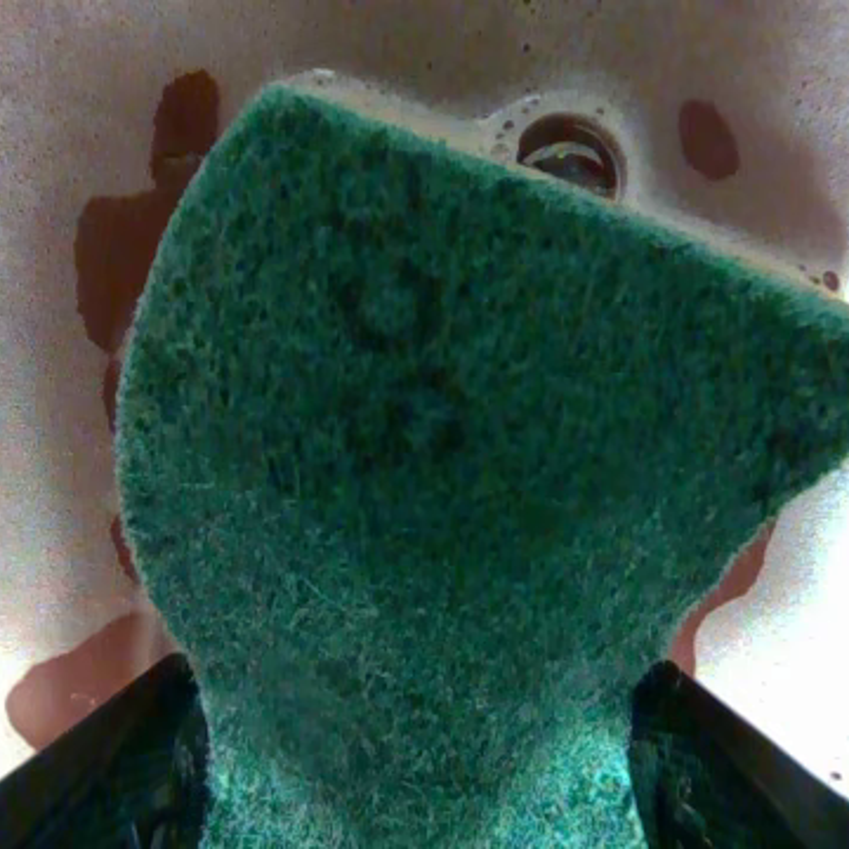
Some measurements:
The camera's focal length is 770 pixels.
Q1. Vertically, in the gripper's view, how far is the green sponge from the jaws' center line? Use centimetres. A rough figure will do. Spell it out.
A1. up four centimetres

